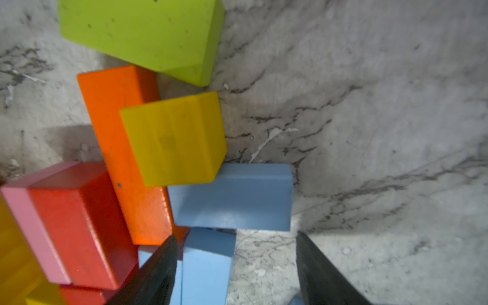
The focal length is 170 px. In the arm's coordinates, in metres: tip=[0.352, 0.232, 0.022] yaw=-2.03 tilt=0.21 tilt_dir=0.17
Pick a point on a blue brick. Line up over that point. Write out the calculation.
Blue brick: pixel (208, 263)
Spot straight below the gripper: (241, 230)
Gap right in the picture ≈ -0.017 m
Gap up in the picture ≈ -0.012 m
Picture right, in the arm's axes = (cos(yaw), sin(yaw)) = (cos(-2.03), sin(-2.03)) = (-0.443, -0.896)
Picture up, in the arm's axes = (-sin(yaw), cos(yaw)) = (0.896, -0.443)
Move = gap right × picture right + gap up × picture up = -0.017 × (-0.443, -0.896) + (-0.012) × (0.896, -0.443) = (-0.003, 0.021) m
Target = tip + move = (0.352, 0.232) + (-0.003, 0.021) = (0.349, 0.253) m
Distance to move = √((-0.003)² + 0.021²) = 0.021 m
Lined up before the move (within 0.02 m)? 0.021 ≥ 0.02, so no
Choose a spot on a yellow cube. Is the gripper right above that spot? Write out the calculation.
Yellow cube: pixel (174, 140)
Spot straight below the gripper: (241, 230)
Gap right in the picture ≈ -0.020 m
Gap up in the picture ≈ 0.061 m
Picture right, in the arm's axes = (cos(yaw), sin(yaw)) = (cos(-2.03), sin(-2.03)) = (-0.443, -0.896)
Picture up, in the arm's axes = (-sin(yaw), cos(yaw)) = (0.896, -0.443)
Move = gap right × picture right + gap up × picture up = -0.020 × (-0.443, -0.896) + 0.061 × (0.896, -0.443) = (0.064, -0.009) m
Target = tip + move = (0.352, 0.232) + (0.064, -0.009) = (0.416, 0.223) m
Distance to move = √(0.064² + (-0.009)²) = 0.065 m
Lined up (within 0.02 m)? 0.065 ≥ 0.02, so no
